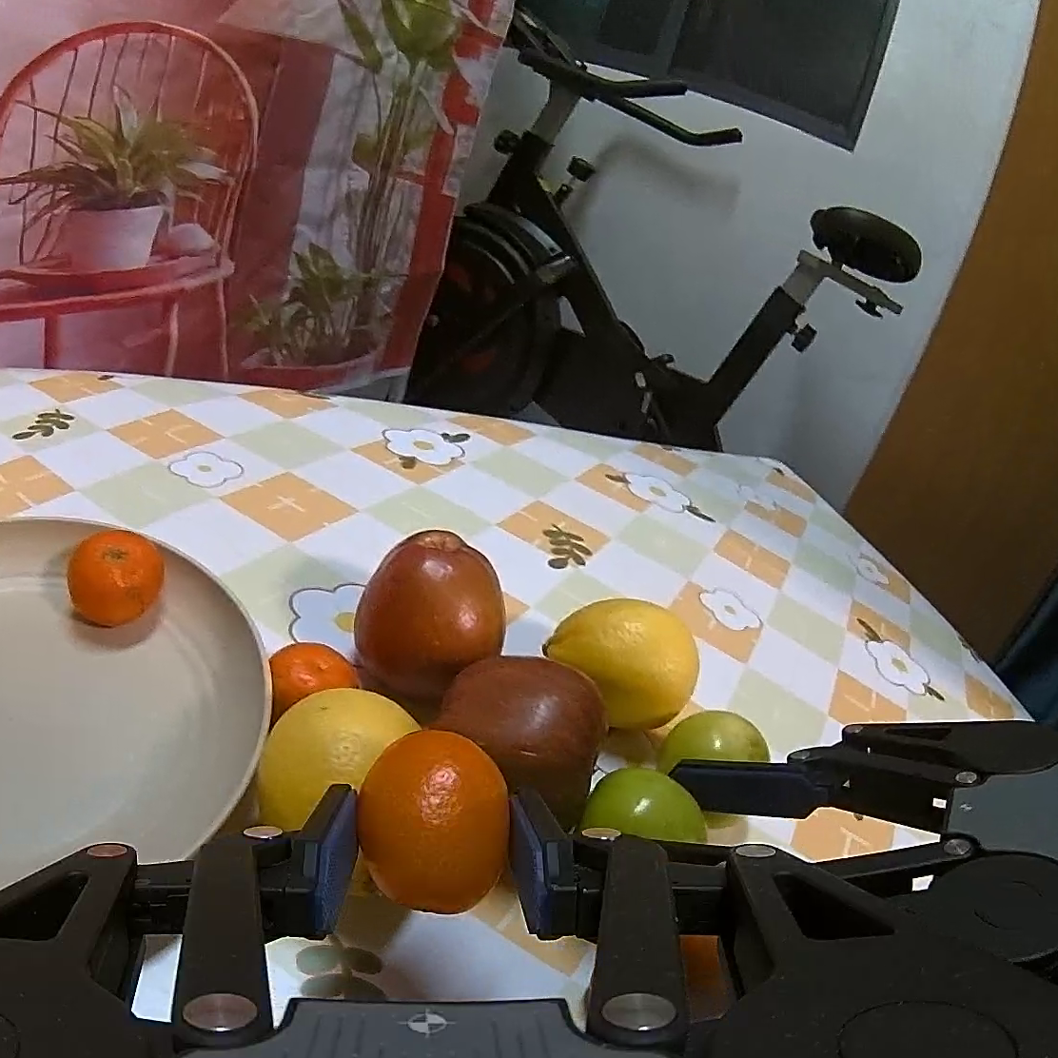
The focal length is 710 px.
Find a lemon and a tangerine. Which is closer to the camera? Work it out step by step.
Lemon: pixel (631, 646), depth ≈ 27.5 cm
Tangerine: pixel (435, 796), depth ≈ 14.7 cm
Depths: 14.7 < 27.5
Answer: tangerine
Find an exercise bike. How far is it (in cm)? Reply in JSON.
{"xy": [499, 349], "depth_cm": 137.9}
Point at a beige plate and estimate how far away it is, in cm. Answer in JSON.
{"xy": [28, 732], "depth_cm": 22.4}
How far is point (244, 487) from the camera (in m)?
0.384
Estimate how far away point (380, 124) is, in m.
0.933
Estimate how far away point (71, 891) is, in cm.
8.5
